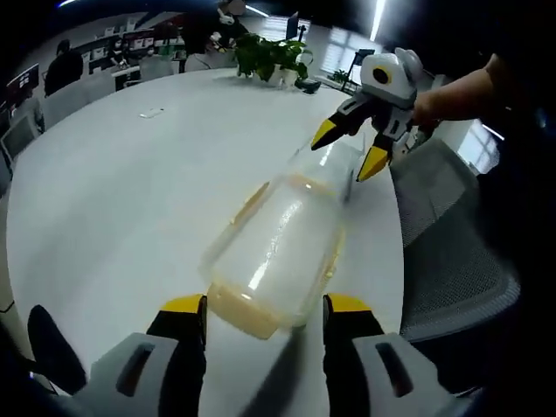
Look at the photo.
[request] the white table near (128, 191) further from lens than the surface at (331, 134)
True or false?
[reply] False.
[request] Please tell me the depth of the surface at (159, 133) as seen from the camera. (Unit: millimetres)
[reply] 283 mm from the camera.
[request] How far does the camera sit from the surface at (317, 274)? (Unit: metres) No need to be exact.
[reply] Looks like 0.17 m.
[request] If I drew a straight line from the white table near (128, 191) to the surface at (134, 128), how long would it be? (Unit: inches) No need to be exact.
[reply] Looks like 9 in.
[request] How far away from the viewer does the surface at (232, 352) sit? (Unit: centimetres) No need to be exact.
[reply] 11 cm from the camera.
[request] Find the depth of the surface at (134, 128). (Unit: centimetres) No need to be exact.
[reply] Around 28 cm.
